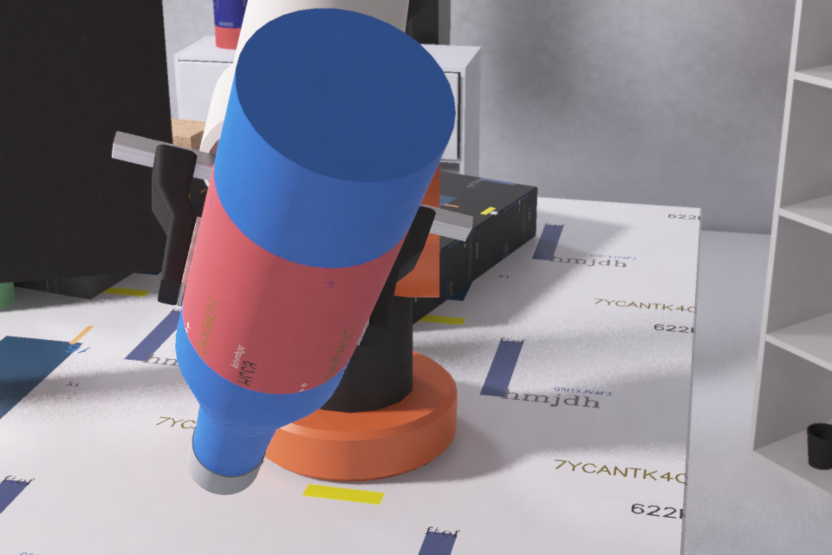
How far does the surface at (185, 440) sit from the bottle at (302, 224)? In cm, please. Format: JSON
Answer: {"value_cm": 53.1}
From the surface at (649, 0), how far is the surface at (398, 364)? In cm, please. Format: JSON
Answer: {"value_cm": 314.4}
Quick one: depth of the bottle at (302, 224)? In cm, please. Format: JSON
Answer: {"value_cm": 34.3}
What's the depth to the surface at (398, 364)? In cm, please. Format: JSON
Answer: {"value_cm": 81.0}
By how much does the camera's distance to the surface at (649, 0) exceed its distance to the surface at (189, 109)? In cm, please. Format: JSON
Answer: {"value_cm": 134.6}
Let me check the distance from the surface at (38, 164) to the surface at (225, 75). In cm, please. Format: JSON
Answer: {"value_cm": 44.5}
